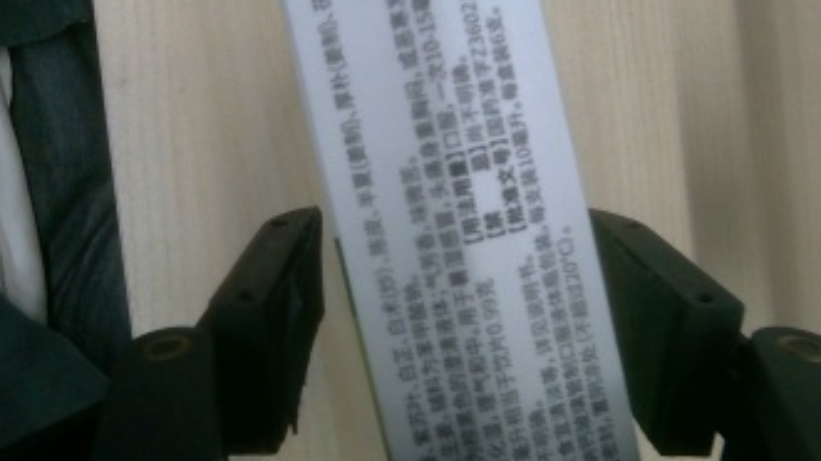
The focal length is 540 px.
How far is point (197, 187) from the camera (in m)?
0.148
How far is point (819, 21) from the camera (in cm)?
15.6
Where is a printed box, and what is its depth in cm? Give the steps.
Location: (457, 211)
Edge pixels: (339, 238), (581, 180)
Apparent size = √((581 − 339)² + (238 − 180)²) = 249 px
Actual size ≈ 2.7 cm
Distance = focal length × actual size ÷ apparent size = 540 × 2.7 ÷ 249 = 5.9 cm
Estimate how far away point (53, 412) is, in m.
0.230
